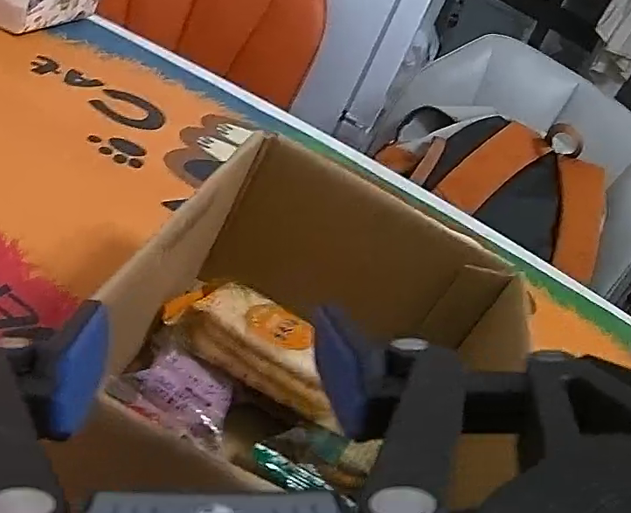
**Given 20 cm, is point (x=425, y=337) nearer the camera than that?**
Nope

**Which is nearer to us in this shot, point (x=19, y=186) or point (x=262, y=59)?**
Point (x=19, y=186)

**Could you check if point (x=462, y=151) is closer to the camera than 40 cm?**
Nope

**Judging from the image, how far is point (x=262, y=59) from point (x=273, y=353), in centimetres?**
92.2 cm

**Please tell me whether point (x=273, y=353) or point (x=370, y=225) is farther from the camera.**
Point (x=370, y=225)

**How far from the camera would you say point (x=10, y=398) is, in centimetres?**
8.1 cm

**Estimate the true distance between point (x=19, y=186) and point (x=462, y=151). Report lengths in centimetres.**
69.2 cm

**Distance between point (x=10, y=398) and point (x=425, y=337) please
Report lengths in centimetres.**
28.8 cm

